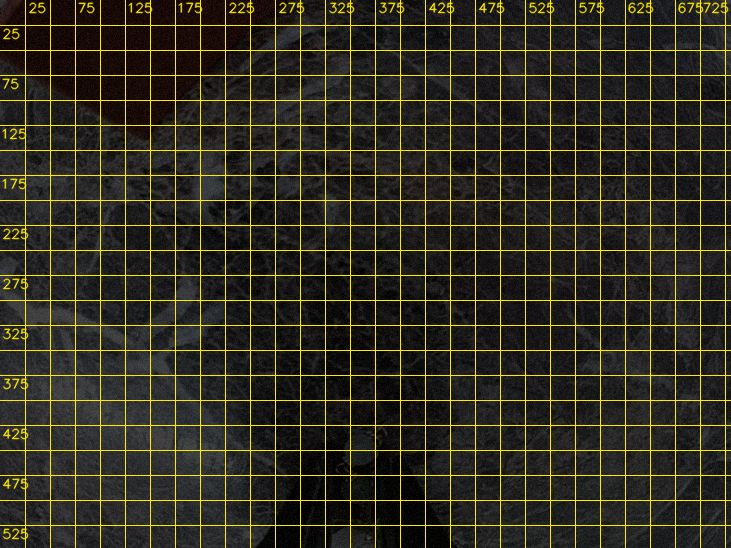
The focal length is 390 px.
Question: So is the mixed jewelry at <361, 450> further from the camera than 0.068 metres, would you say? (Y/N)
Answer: Y

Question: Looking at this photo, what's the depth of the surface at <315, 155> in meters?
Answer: 0.091

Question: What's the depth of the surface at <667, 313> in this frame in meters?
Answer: 0.099

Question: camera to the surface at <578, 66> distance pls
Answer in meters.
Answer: 0.093

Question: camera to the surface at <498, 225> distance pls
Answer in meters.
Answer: 0.094

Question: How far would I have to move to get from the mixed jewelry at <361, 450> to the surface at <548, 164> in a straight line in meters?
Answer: 0.089

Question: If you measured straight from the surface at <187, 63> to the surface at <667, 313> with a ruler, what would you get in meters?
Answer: 0.156

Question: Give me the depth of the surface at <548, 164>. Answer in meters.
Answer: 0.094

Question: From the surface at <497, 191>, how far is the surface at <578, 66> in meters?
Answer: 0.052

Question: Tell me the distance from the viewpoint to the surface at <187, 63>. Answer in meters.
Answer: 0.077

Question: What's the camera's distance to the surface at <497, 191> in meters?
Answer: 0.094

